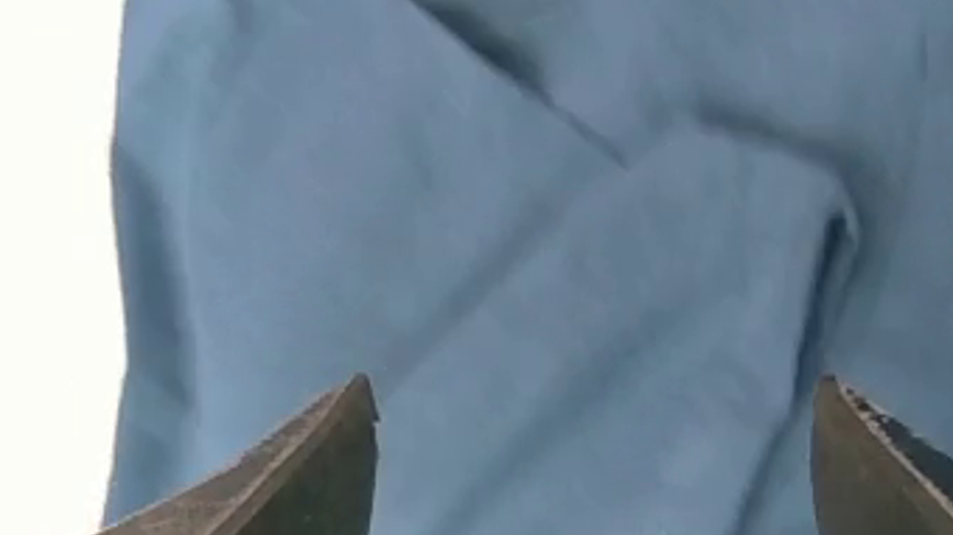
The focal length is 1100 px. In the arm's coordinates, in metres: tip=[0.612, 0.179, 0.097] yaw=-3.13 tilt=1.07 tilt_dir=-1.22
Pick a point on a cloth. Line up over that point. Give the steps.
Cloth: pixel (926, 105)
Going straight down, the gripper lands at: (771, 404)
Gap right in the picture ≈ 0.028 m
Gap up in the picture ≈ 0.055 m
Picture right, in the arm's axes = (cos(yaw), sin(yaw)) = (cos(-3.13), sin(-3.13)) = (-1.000, -0.012)
Picture up, in the arm's axes = (-sin(yaw), cos(yaw)) = (0.012, -1.000)
Move = gap right · picture right + gap up · picture up = 0.028 · (-1.000, -0.012) + 0.055 · (0.012, -1.000) = (-0.027, -0.055) m
Target = tip + move = (0.612, 0.179) + (-0.027, -0.055) = (0.585, 0.124) m
Length of the move = √((-0.027)² + (-0.055)²) = 0.061 m
Lined up already (within 0.02 m)? 0.061 ≥ 0.02, so no
